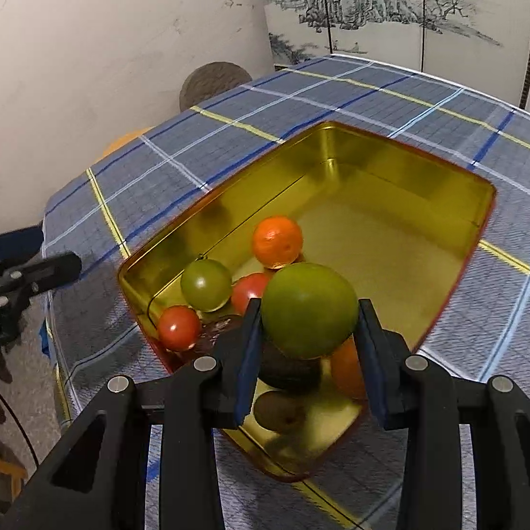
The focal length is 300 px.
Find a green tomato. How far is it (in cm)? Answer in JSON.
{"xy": [308, 311], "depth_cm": 9.7}
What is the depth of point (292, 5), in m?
1.20
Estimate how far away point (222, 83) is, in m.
1.46
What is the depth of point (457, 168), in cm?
21.2
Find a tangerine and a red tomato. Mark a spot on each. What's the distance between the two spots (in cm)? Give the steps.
Tangerine: at (277, 241), depth ≈ 20.0 cm
Red tomato: at (178, 327), depth ≈ 16.6 cm
Offset across the image ≈ 8.0 cm
Depth offset = 20.0 − 16.6 = 3.4 cm
Straight-line distance = √(offset across the image² + depth offset²) = √(8.0² + 3.4²) = 8.7 cm
